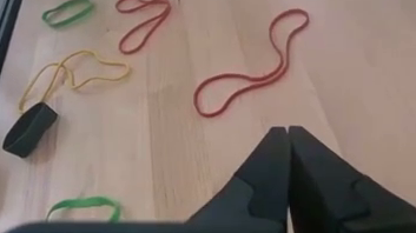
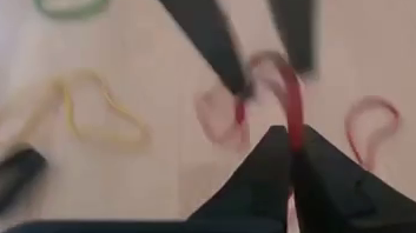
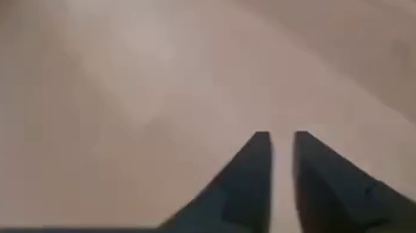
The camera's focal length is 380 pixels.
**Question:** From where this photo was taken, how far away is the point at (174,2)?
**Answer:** Approx. 24.9 centimeters.

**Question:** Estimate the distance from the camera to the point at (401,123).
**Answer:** Approx. 16.5 centimeters.

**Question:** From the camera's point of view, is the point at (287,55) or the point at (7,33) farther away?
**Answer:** The point at (7,33).

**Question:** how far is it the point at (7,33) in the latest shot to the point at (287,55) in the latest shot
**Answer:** Approx. 21.0 centimeters.

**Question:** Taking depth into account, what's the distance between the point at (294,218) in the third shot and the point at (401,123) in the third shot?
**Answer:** Approx. 6.4 centimeters.

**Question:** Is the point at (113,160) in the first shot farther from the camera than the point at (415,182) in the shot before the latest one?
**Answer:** Yes.

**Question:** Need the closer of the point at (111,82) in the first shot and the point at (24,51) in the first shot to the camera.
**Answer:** The point at (111,82) in the first shot.

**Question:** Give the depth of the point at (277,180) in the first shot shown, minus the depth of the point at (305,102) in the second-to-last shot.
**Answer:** -21.1 centimeters.

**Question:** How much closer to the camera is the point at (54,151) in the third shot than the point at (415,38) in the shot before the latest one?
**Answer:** 7.1 centimeters.

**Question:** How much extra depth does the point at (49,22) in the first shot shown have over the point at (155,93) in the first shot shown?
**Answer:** Approx. 13.8 centimeters.

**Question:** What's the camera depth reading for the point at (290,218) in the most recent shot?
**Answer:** Approx. 16.5 centimeters.

